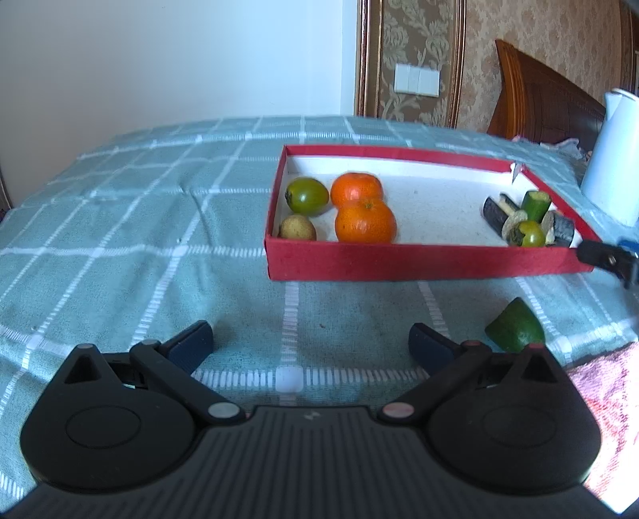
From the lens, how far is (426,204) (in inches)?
11.02

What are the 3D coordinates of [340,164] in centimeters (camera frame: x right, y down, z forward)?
(3.3, -10.0, 32.7)

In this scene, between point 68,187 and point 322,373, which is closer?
point 322,373

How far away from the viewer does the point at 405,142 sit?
18.28 inches

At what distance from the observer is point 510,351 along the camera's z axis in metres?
0.132

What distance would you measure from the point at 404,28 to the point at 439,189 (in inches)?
27.86

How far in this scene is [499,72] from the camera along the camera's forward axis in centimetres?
86.6

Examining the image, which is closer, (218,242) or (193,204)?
(218,242)

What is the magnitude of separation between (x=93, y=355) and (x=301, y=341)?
105 mm

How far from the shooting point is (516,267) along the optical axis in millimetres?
186

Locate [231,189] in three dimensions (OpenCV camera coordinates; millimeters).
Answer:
(-85, -67, 304)

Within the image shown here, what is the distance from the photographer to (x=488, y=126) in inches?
39.42

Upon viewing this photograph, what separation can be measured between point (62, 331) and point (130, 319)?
58mm

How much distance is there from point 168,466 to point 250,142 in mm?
465

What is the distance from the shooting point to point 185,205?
0.274 metres

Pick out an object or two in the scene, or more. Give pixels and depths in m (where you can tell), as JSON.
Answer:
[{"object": "tray", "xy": [419, 265], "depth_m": 0.182}, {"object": "pink towel", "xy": [602, 399]}, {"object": "wooden headboard", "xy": [547, 104]}]

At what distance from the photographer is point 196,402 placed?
0.206 feet
